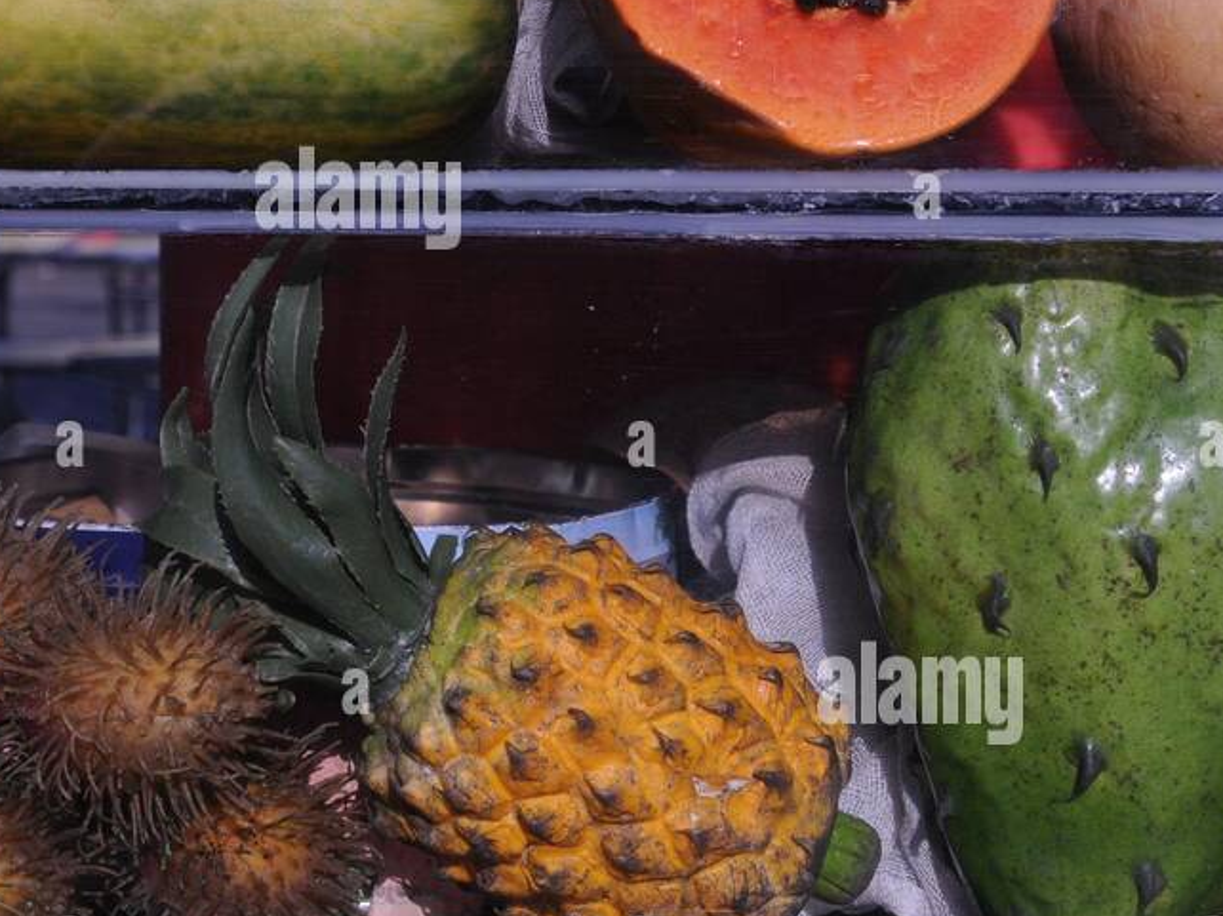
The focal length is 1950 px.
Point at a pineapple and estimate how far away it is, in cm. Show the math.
Position in the image: (517, 675)
Endpoints: (181, 402), (795, 913)
Apparent size = √((795 - 181)² + (913 - 402)²) = 799 px
Physical size ≈ 17.0 cm
Distance from the camera = focal length × physical size / apparent size = 1950 × 17.0 / 799 = 41.5 cm
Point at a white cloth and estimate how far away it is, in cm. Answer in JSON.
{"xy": [825, 617], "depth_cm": 46.8}
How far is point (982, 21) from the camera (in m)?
0.415
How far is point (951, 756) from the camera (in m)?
0.431
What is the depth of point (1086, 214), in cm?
40.1
